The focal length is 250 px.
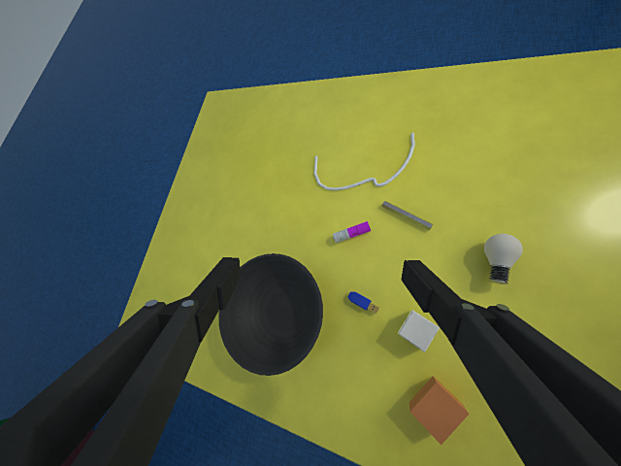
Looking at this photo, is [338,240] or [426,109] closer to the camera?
[338,240]

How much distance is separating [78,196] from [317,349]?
266.8 centimetres

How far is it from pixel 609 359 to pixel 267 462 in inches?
49.72

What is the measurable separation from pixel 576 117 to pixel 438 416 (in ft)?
1.22

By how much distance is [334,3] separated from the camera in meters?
1.72

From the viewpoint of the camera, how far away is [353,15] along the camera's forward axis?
1626 mm

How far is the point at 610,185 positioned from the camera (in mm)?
265

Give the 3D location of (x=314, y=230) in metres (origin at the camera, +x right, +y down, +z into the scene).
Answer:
(0.006, -0.004, 0.364)

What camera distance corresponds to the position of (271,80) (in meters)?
1.71

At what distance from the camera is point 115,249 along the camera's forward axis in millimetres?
1733

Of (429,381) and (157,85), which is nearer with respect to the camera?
(429,381)

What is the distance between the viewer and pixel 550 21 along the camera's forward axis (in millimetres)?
1184

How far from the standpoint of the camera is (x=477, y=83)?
346 millimetres

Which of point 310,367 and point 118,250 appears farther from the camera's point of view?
point 118,250

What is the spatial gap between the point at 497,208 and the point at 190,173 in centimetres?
50.4

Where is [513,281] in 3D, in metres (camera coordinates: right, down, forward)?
(0.221, 0.052, 0.269)

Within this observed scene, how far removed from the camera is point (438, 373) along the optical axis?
268mm
